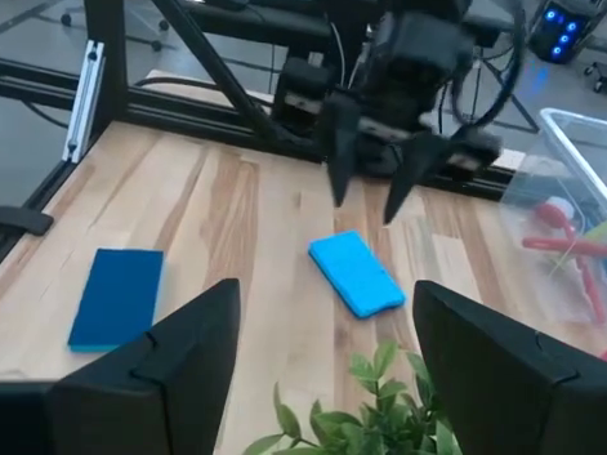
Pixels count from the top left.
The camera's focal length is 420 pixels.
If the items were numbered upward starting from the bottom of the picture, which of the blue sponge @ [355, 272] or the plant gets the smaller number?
The plant.
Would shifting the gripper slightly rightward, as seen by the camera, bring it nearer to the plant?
Yes.
